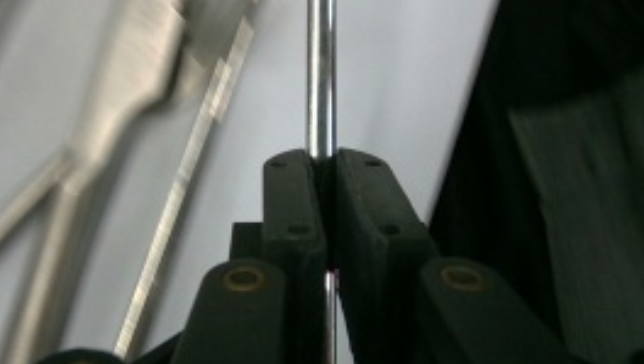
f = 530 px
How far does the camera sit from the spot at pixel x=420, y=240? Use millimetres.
About 76 millimeters
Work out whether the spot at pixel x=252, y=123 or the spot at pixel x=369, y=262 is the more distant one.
The spot at pixel x=252, y=123
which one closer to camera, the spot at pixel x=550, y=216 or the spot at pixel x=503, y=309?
The spot at pixel x=503, y=309
